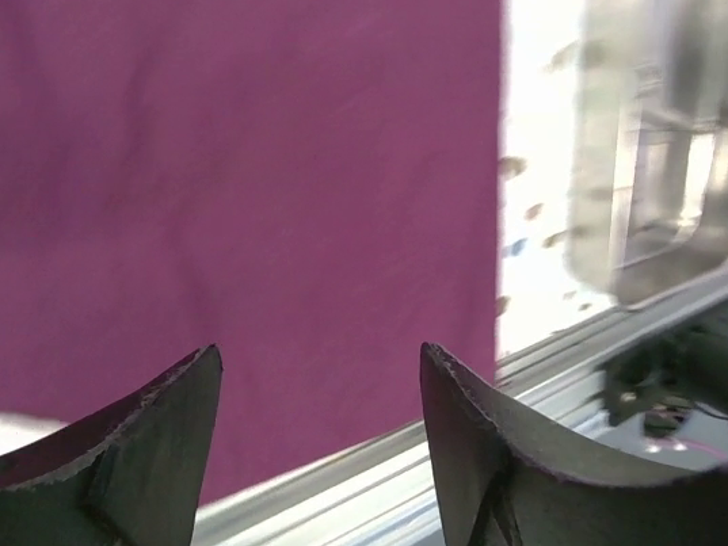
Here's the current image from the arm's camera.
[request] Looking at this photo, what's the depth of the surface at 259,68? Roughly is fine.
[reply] The depth is 241 mm.
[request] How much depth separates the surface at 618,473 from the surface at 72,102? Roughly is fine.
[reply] The surface at 72,102 is farther by 147 mm.
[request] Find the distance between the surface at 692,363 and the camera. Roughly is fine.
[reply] The surface at 692,363 sits about 464 mm away.
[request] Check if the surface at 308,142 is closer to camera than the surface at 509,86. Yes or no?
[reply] Yes
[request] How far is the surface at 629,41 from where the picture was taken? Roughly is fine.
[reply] Roughly 349 mm.
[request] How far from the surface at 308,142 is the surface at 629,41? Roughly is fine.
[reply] Somewhere around 238 mm.
